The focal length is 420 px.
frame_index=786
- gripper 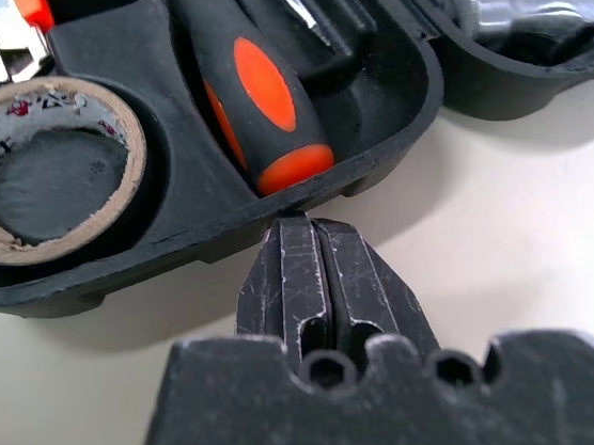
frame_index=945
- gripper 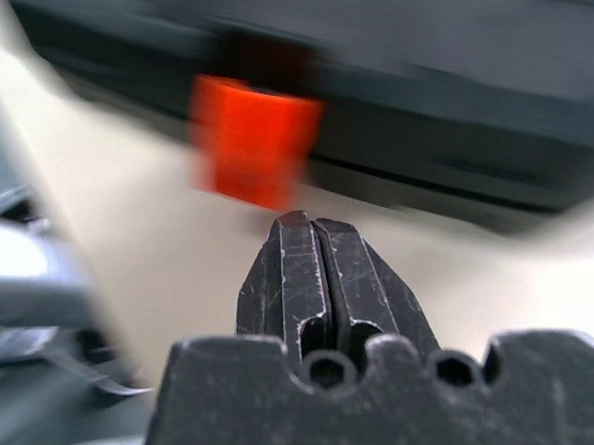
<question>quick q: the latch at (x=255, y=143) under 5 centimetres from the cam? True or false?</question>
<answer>false</answer>
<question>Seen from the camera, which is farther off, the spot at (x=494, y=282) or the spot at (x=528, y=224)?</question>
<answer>the spot at (x=494, y=282)</answer>
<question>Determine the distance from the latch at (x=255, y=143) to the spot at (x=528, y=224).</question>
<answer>8.5 centimetres</answer>
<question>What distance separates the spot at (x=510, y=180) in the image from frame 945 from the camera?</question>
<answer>11.1 centimetres</answer>
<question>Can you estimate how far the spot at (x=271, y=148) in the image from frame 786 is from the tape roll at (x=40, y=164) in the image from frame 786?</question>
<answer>6.2 centimetres</answer>
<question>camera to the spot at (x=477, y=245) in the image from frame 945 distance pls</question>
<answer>15.8 centimetres</answer>
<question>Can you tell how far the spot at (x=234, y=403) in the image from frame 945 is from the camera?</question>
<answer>4.8 centimetres</answer>
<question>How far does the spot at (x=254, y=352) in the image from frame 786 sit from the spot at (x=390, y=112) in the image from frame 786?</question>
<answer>9.9 centimetres</answer>
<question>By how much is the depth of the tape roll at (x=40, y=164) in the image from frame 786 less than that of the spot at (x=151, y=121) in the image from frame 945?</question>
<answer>3.3 centimetres</answer>
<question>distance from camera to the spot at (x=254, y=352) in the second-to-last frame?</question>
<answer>5.0 centimetres</answer>
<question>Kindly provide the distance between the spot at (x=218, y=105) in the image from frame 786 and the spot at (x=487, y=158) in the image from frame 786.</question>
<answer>8.7 centimetres</answer>
